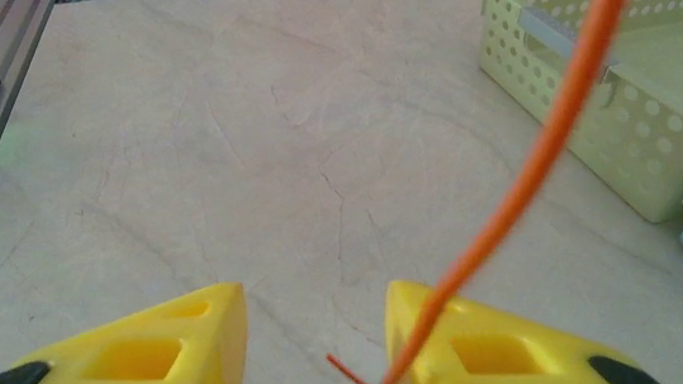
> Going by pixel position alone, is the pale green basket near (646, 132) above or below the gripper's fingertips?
Above
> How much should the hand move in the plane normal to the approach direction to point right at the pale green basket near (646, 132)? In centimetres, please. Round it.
Right by 19 centimetres, down by 5 centimetres
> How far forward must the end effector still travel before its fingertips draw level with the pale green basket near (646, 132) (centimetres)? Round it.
18 centimetres
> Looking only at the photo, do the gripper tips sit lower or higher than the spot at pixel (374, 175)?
Lower
